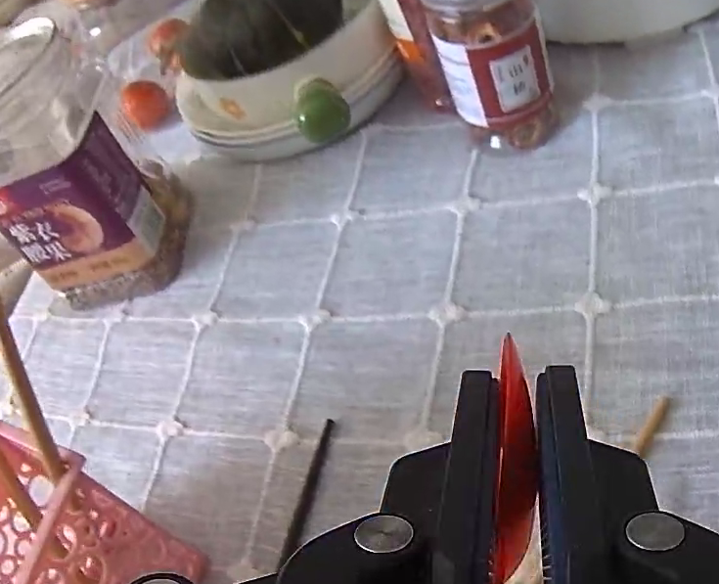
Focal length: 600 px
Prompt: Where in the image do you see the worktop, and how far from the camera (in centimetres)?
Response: (710, 161), 35.1 cm

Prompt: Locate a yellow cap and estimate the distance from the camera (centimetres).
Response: Not in the image.

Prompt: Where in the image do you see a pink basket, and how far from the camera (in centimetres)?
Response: (56, 543), 24.7 cm

